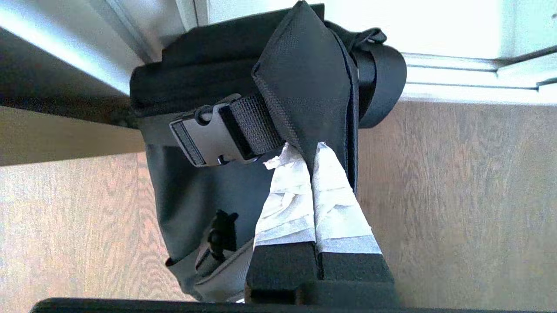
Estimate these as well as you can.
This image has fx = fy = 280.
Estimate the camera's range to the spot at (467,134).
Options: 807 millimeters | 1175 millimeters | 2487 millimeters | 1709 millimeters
807 millimeters
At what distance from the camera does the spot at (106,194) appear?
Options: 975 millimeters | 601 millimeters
601 millimeters
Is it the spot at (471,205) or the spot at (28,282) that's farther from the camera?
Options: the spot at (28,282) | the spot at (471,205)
the spot at (471,205)
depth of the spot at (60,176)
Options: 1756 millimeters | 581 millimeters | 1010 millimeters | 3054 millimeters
581 millimeters
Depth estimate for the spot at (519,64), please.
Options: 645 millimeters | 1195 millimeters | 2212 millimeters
645 millimeters
